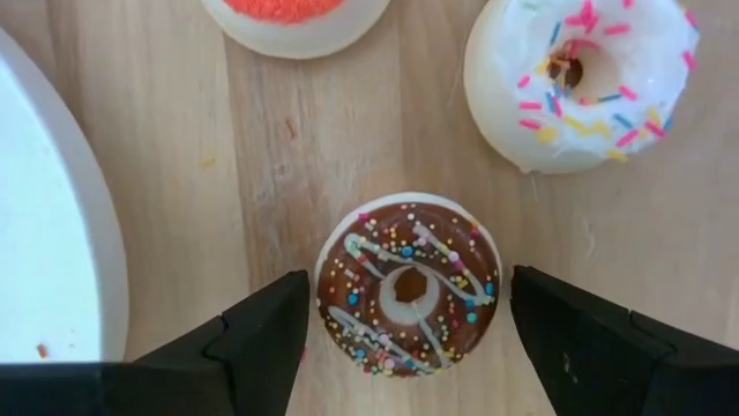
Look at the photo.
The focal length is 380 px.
Given that the tiny red-orange donut at (296,17) won't move, must the tiny whitish-pink donut at (584,75) go left or right to reach it? Answer: left
quick one: does the tiny brown donut at (408,286) move right or left to get to the tiny red-orange donut at (296,17)? Answer: left
Is the tiny brown donut at (408,286) narrow enough for fingers limited to a 0.03 m opening? Answer: no
Is the tiny whitish-pink donut at (584,75) located up or down from the tiny brown donut at (408,286), as seen in the picture? Answer: up
Down or up in the picture: which way must the tiny brown donut at (408,286) go to end up at the tiny red-orange donut at (296,17)? Answer: up
